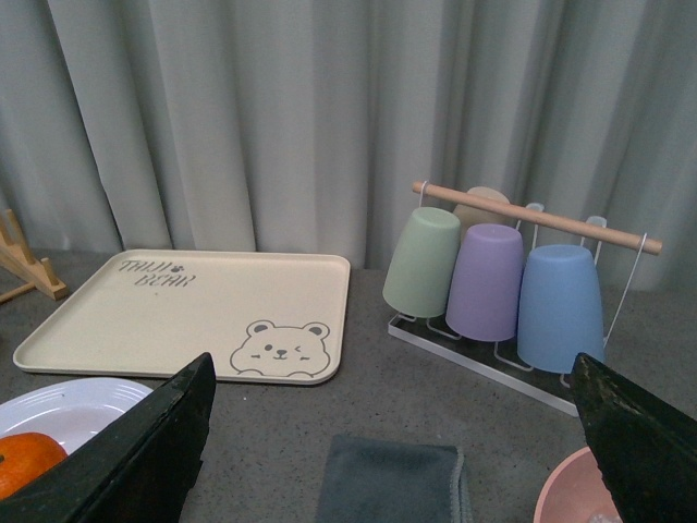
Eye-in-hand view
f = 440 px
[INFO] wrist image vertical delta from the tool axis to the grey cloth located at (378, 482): 0.271 m down
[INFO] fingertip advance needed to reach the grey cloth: 0.149 m
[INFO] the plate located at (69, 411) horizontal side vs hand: left
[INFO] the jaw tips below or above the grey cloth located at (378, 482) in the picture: above
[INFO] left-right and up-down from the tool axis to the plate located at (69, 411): 0.280 m left; 0.260 m down
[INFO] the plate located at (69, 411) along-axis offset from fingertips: 0.213 m
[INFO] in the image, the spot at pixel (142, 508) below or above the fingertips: below
